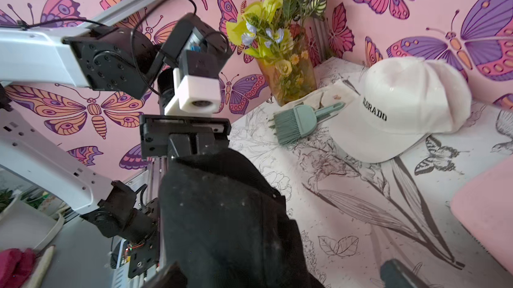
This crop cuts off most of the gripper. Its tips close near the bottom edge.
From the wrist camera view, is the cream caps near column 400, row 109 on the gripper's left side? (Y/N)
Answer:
N
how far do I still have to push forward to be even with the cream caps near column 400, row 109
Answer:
about 301 mm
